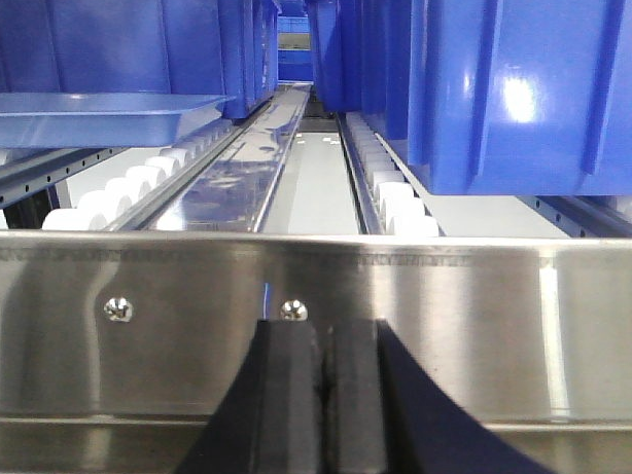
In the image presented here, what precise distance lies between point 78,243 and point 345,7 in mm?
624

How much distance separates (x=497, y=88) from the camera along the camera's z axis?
263mm

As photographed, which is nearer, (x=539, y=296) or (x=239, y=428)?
(x=239, y=428)

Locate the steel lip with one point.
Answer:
(319,327)

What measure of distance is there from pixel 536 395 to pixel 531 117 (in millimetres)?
149

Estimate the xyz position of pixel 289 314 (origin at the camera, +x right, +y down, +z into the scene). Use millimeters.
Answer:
(-10, 29, 191)

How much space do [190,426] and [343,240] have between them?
0.093 m

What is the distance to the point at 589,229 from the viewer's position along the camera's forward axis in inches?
14.13

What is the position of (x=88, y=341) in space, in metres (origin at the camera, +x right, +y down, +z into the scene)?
(-0.084, 0.039, 0.190)

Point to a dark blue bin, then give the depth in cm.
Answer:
(525, 79), 26.2 cm

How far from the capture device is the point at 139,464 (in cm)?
18.9

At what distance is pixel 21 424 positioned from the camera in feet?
0.651

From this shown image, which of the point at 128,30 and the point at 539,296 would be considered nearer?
the point at 539,296

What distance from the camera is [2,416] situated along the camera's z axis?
0.199 m

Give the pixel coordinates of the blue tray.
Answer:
(104, 104)

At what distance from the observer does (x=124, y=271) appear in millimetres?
187

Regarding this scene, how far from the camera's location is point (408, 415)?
3.03 inches

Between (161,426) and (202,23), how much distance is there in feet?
1.643

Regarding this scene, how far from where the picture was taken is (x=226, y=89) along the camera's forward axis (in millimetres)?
609

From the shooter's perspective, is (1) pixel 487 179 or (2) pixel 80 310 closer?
(2) pixel 80 310
